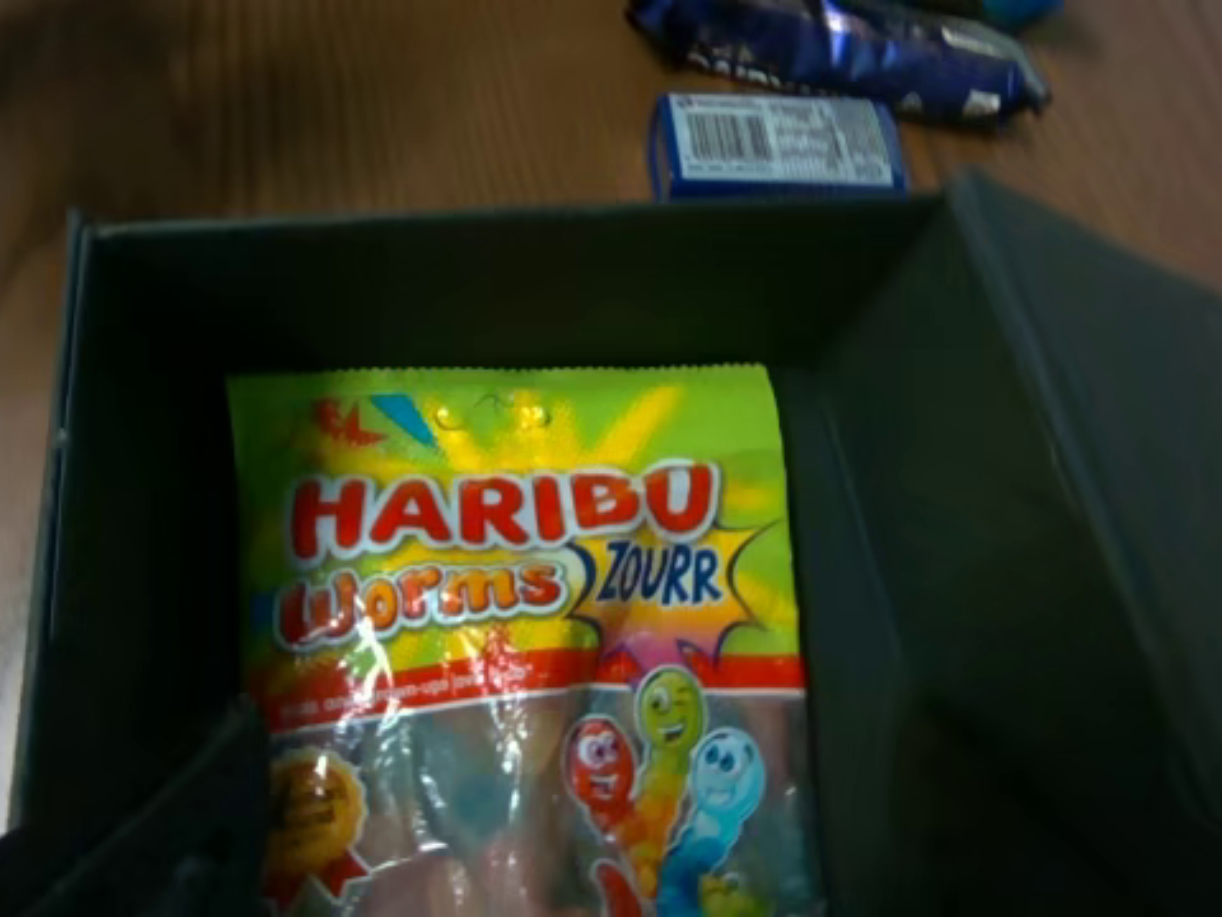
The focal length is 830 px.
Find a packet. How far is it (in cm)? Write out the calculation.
Position in the image: (520, 653)
Opposite edges: (242, 658), (794, 632)
Apparent span = √((794 − 242)² + (658 − 632)²) = 553 px
Real span ≈ 13.0 cm
Distance = focal length × real span / apparent span = 830 × 13.0 / 553 = 19.5 cm
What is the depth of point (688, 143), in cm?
25.3
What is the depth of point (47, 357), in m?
0.228
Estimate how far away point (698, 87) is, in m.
0.295
